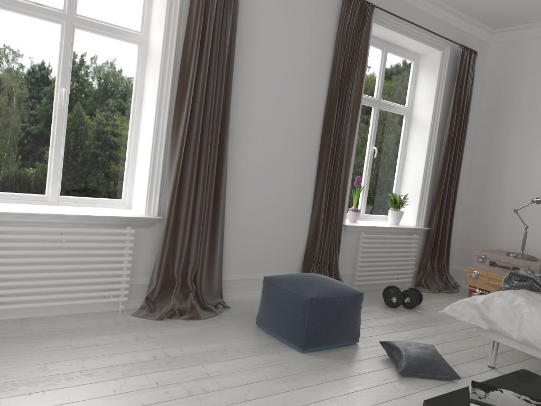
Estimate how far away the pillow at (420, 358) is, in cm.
294.0
